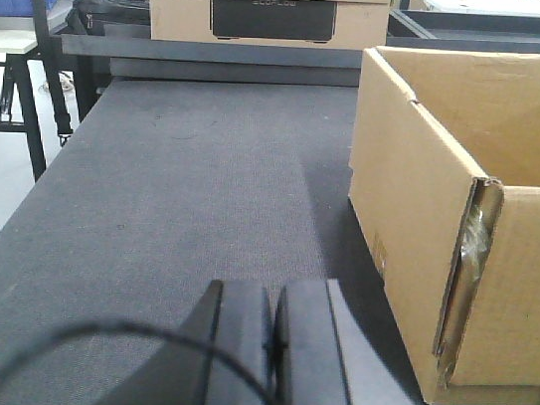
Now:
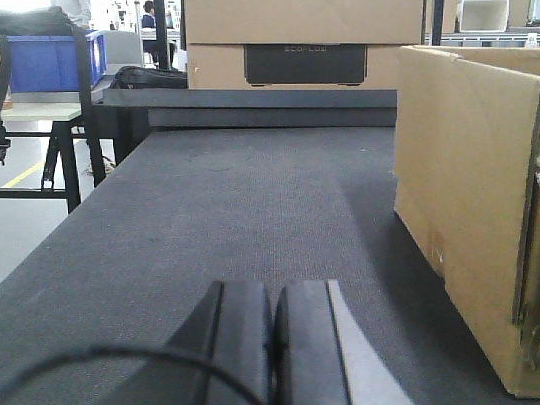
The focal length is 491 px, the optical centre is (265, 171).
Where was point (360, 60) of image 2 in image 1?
[329, 17]
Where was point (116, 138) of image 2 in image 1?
[76, 72]
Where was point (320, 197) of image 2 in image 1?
[281, 178]
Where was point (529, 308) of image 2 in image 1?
[446, 346]
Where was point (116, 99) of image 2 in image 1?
[76, 45]
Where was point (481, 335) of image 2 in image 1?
[408, 346]
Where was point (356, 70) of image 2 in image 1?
[324, 27]
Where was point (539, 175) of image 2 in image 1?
[463, 252]
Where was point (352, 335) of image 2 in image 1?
on the gripper
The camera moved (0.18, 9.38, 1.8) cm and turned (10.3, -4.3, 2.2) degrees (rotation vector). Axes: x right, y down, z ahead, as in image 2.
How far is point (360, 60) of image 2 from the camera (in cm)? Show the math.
Same point in image 1: (329, 17)
Lens distortion: small
With the camera's turn undone = (329, 17) rotated by (-10.3, 4.3, -2.2) degrees = (360, 106)
Parallax in y = 106 - 60 = 46 px
Pixels from centre = 106 - 171 = -65 px
Depth = (focal length * move down - pixels from centre * move ahead) / parallax = (491 * 9.38 - (-65) * 1.8) / 46 = (4605.58 - (-117)) / 46 = 4722.58 / 46 = 102.7 cm
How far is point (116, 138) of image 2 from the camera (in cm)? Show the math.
Same point in image 1: (76, 72)
Lens distortion: small
With the camera's turn undone = (76, 72) rotated by (-10.3, 4.3, -2.2) degrees = (118, 169)
Parallax in y = 169 - 138 = 31 px
Pixels from centre = 169 - 171 = -2 px
Depth = (focal length * move down - pixels from centre * move ahead) / parallax = (491 * 9.38 - (-2) * 1.8) / 31 = (4605.58 - (-3.6)) / 31 = 4609.18 / 31 = 148.7 cm
